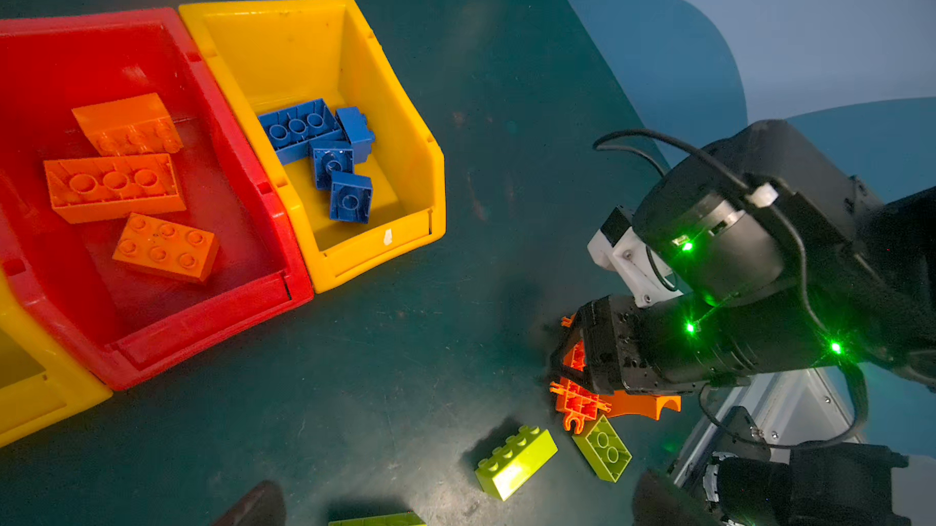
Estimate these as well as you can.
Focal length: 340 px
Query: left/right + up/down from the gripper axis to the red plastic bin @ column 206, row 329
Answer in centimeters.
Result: Go 14.8 cm to the left and 2.7 cm down.
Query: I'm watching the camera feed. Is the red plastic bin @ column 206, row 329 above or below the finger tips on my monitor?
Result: The red plastic bin @ column 206, row 329 appears above the finger tips in the 2D image.
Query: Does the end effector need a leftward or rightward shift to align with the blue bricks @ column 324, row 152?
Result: That's left.
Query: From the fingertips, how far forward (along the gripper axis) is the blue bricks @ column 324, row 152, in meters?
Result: Approximately 0.227 m.
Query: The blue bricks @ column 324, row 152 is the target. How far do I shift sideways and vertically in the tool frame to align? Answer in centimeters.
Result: The in-plane displacement from the gripper axis to the blue bricks @ column 324, row 152 amounts to 9.8 cm to the left and 5.6 cm up.
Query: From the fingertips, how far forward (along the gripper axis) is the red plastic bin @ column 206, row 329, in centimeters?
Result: 11.9 cm forward.
